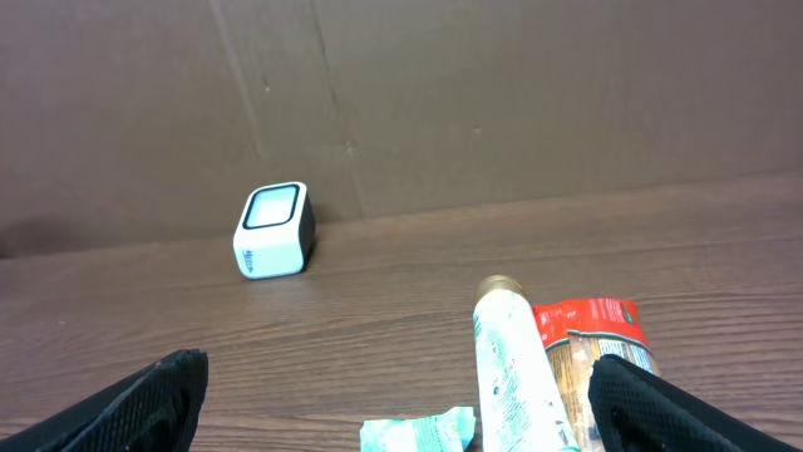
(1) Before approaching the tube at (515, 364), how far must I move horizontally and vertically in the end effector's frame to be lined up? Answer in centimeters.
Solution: right: 7.8 cm, then down: 12.7 cm
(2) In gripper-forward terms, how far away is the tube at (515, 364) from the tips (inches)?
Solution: 5.4 in
